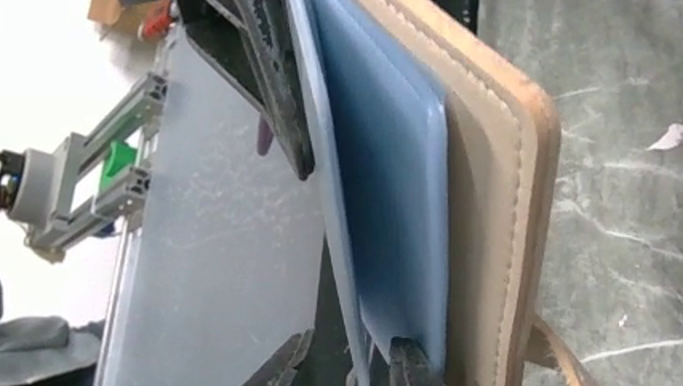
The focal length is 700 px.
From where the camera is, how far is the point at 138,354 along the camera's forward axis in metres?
0.687

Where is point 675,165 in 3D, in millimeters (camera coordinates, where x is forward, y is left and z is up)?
(264, -129, 10)

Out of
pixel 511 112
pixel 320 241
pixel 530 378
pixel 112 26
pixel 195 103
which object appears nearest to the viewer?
pixel 511 112

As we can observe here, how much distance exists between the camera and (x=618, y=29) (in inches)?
12.18

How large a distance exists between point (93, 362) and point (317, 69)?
1.043 meters

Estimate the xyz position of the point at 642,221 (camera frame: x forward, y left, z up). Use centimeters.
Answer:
(26.8, -11.9, -1.1)

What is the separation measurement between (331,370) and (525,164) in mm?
317

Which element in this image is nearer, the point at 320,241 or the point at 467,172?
the point at 467,172

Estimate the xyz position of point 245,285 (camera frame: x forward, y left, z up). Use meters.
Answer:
(0.531, 0.073, -0.072)

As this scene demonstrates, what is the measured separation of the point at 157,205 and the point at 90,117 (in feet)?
6.702

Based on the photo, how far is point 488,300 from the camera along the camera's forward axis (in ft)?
0.403

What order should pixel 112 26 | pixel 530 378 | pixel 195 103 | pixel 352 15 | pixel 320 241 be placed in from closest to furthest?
pixel 352 15 → pixel 530 378 → pixel 320 241 → pixel 195 103 → pixel 112 26

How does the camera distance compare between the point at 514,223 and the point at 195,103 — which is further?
the point at 195,103

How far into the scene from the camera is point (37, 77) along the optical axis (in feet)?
8.530

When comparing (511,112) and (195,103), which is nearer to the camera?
(511,112)

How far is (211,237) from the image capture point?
612 mm

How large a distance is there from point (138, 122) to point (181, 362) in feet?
1.316

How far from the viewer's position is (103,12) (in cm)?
272.6

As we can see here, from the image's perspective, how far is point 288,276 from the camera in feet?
1.567

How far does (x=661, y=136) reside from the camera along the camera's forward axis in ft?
0.895

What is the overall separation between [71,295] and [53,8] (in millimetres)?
1806

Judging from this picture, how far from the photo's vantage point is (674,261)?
0.251 m

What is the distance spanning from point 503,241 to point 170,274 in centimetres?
59.5
